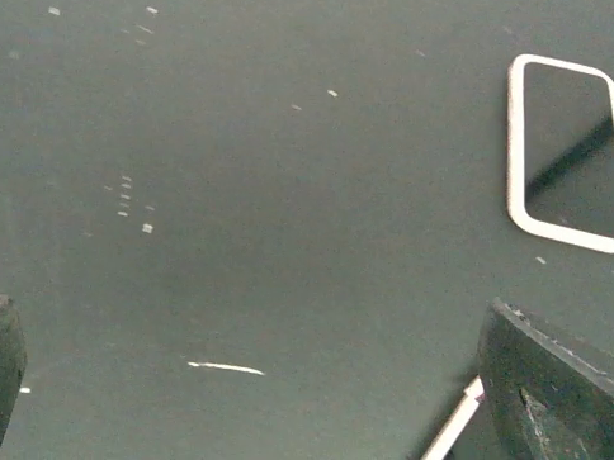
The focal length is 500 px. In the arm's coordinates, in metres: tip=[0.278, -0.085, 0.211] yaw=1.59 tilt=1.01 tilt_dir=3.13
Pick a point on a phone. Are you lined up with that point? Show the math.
Phone: pixel (568, 162)
Going straight down, the gripper lands at: (235, 421)
Offset right in the picture ~ 0.233 m
Offset up in the picture ~ 0.164 m
Picture right, in the arm's axes = (cos(yaw), sin(yaw)) = (cos(1.59), sin(1.59)) = (-0.019, 1.000)
Picture up, in the arm's axes = (-sin(yaw), cos(yaw)) = (-1.000, -0.019)
Move = offset right * picture right + offset up * picture up = 0.233 * (-0.019, 1.000) + 0.164 * (-1.000, -0.019) = (-0.168, 0.230) m
Goal = tip + move = (0.278, -0.085) + (-0.168, 0.230) = (0.110, 0.145) m
Length of the move = sqrt((-0.168)**2 + 0.230**2) = 0.285 m
Lined up (within 0.02 m)? 0.285 >= 0.02, so no
